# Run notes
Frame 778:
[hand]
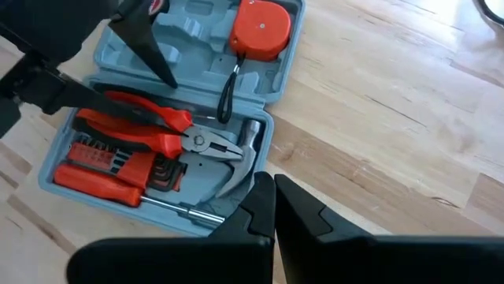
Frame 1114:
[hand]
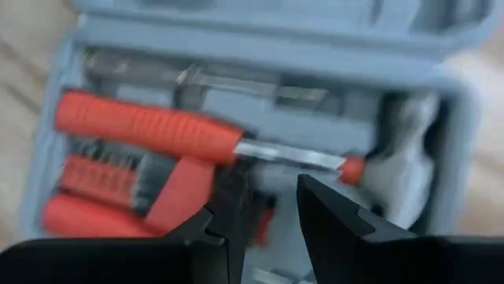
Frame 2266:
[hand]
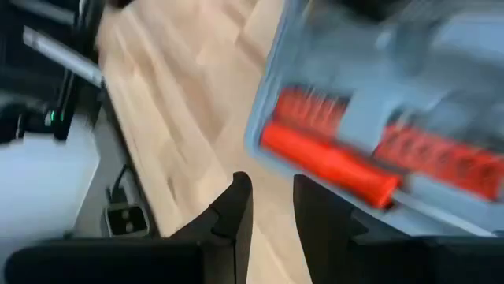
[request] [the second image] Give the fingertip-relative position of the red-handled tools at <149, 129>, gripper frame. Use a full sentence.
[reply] The fingertips will meet the red-handled tools at <149, 129> after a gripper-frame move of 6.0 centimetres left, 1.8 centimetres up and 2.4 centimetres forward.
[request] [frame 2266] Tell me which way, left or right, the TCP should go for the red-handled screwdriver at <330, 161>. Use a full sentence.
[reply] To reach the red-handled screwdriver at <330, 161>, the hand has to go right.
